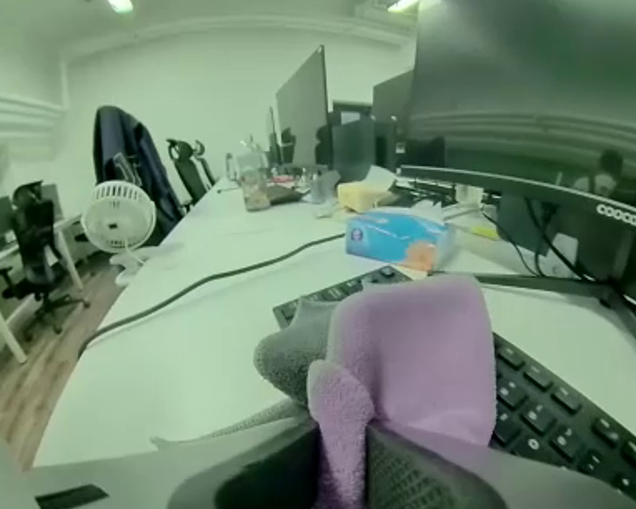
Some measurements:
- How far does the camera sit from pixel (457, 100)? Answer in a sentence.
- From where the picture was taken, pixel (457, 100) is about 284 mm away.
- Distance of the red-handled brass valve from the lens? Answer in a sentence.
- I can't spot any red-handled brass valve.
